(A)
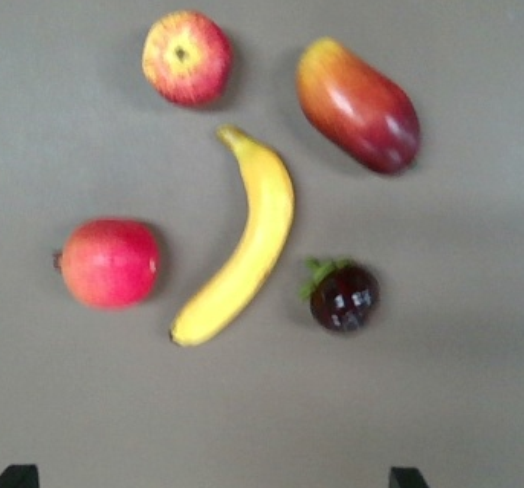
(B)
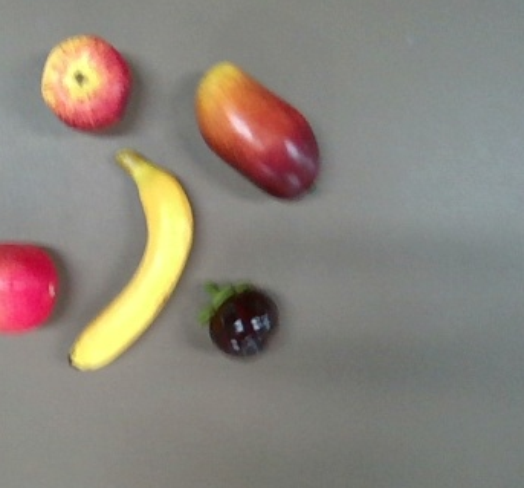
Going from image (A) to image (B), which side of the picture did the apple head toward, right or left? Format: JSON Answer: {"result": "left"}
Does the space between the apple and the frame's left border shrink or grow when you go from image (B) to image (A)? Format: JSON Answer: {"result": "grow"}
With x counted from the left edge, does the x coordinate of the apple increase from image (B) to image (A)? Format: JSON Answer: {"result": "yes"}
